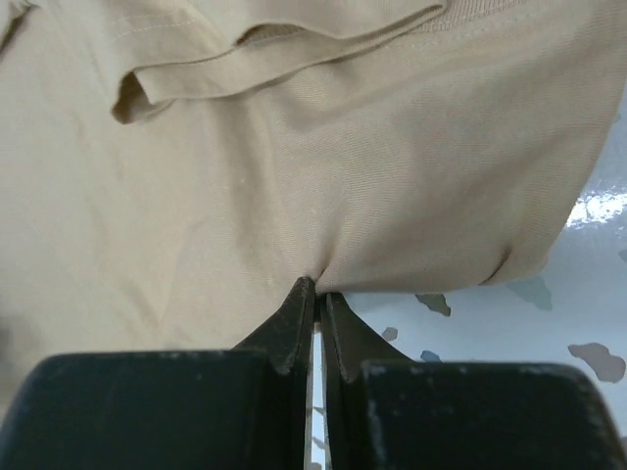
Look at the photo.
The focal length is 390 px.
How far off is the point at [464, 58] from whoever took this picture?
About 11.9 centimetres
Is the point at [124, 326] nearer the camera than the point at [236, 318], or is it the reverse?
The point at [236, 318]
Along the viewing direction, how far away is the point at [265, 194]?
About 17.6 centimetres
